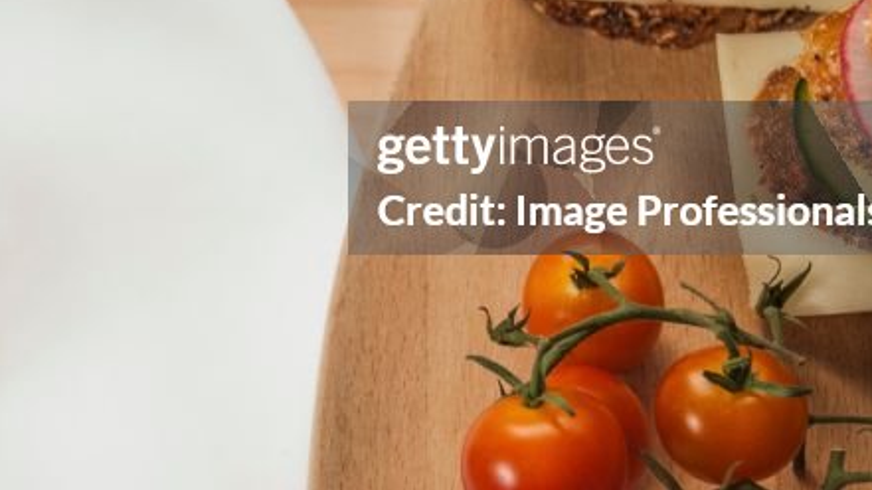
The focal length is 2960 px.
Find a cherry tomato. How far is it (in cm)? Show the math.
Pixel: (544, 469)
Opposite edges: (461, 477), (627, 461)
Apparent span = √((627 − 461)² + (477 − 461)²) = 167 px
Physical span ≈ 2.6 cm
Depth = focal length × physical span / apparent span = 2960 × 2.6 / 167 = 46.1 cm
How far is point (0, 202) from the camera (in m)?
0.558
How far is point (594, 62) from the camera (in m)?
0.526
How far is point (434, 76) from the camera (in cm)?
52.4
